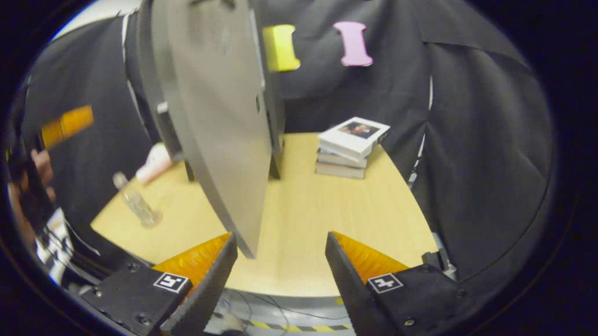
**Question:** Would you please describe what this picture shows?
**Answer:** A wide-angle view past two orange and black gripper fingers shows a light wooden table holding a large grey panel-like object, a small stack of book-like items and a clear bottle, with black fabric behind it.

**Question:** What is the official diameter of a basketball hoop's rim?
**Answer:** 18 inches (about 46 cm)

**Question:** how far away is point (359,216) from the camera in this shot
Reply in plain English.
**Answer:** 448 mm from the camera.

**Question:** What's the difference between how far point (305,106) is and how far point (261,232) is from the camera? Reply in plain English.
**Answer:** 468 mm farther.

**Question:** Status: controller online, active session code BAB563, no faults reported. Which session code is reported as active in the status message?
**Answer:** BAB563

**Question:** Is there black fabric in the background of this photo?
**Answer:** Yes, black fabric hangs in the background.

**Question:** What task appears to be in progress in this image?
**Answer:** The gripper appears to be approaching or handling a large grey panel-like object on a table.

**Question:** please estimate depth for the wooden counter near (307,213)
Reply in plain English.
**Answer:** Around 470 mm.

